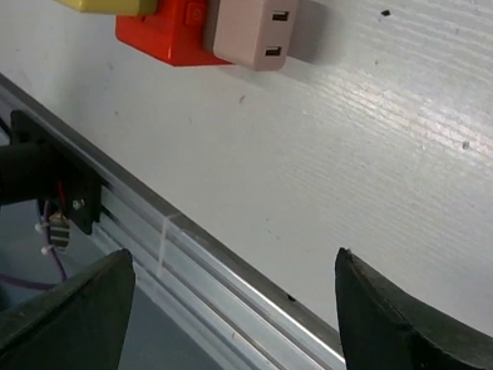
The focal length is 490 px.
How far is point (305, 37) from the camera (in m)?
0.272
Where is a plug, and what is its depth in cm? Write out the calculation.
Position in the image: (249, 14)
Edge pixels: (208, 16), (291, 33)
Apparent span = √((291 − 208)² + (33 − 16)²) = 85 px
Physical span ≈ 4.7 cm
Distance from the camera = focal length × physical span ÷ apparent span = 490 × 4.7 ÷ 85 = 27.1 cm
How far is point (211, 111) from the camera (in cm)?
34.3
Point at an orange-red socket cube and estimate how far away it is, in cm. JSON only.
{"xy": [168, 35], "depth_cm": 26.5}
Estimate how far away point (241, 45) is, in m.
0.254
